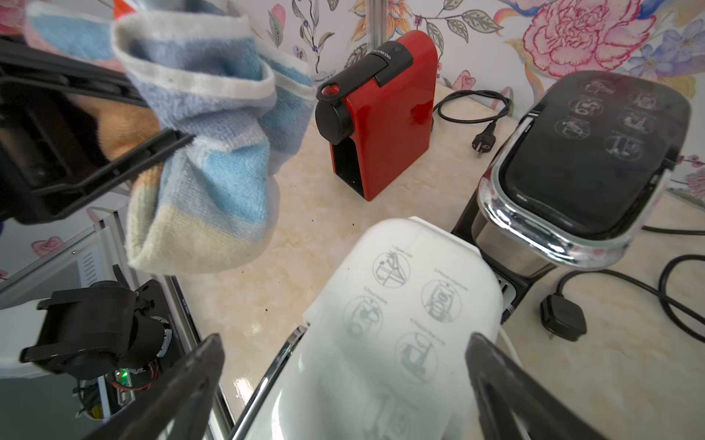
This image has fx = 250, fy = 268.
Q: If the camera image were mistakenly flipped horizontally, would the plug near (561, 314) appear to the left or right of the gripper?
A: Left
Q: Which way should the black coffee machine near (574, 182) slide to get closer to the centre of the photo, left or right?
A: Left
